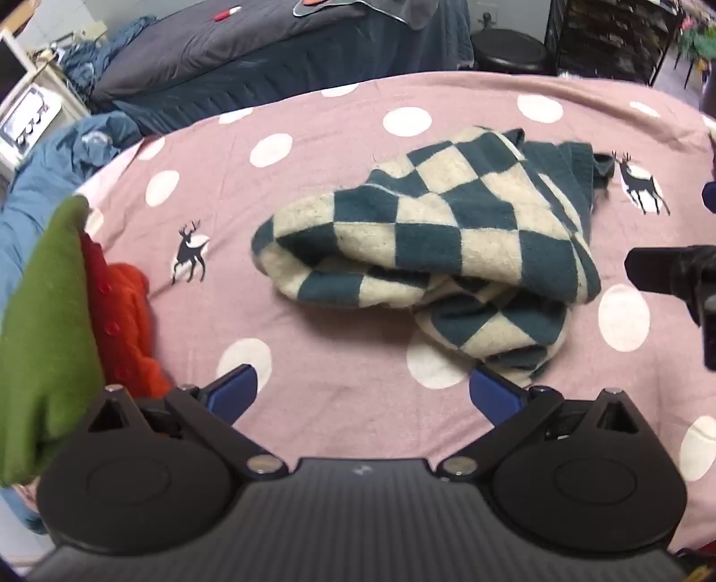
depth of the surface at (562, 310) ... 221 millimeters
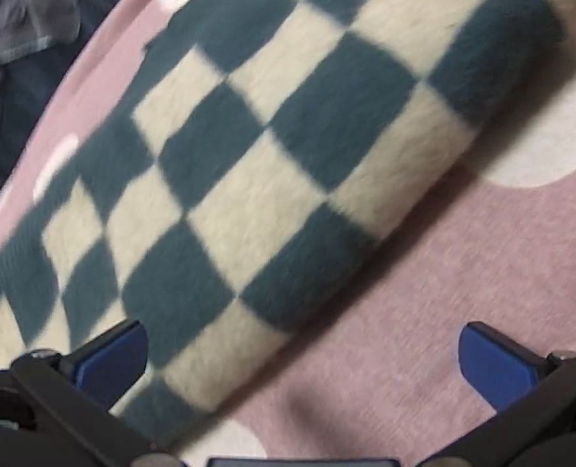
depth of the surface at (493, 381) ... 112 millimeters
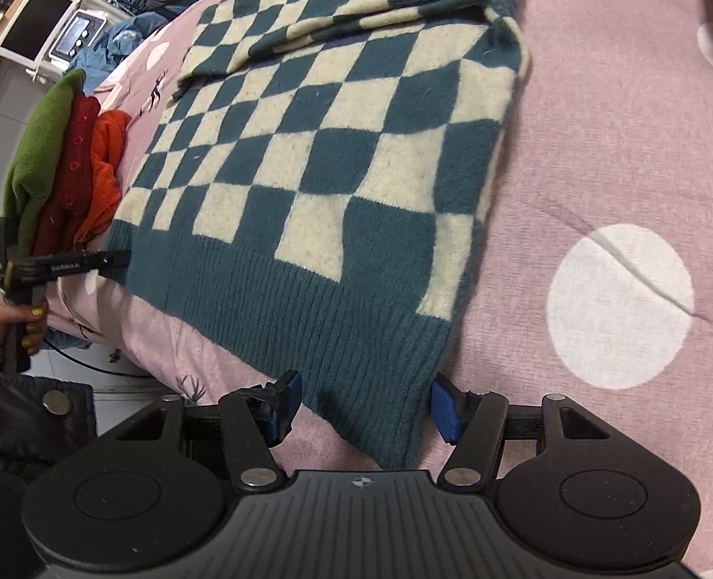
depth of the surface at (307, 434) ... 177 millimeters
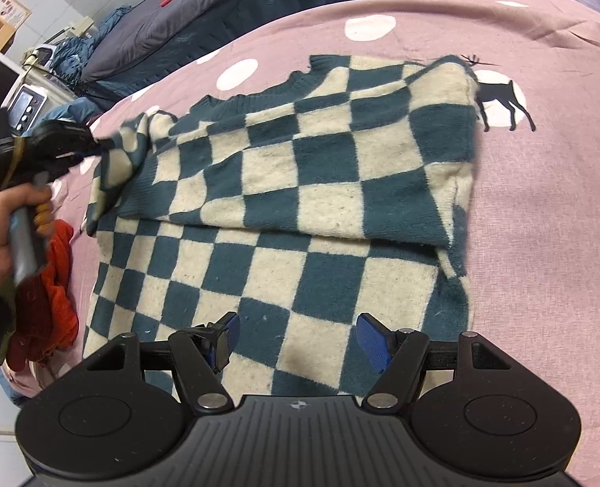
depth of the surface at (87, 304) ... 355 millimeters
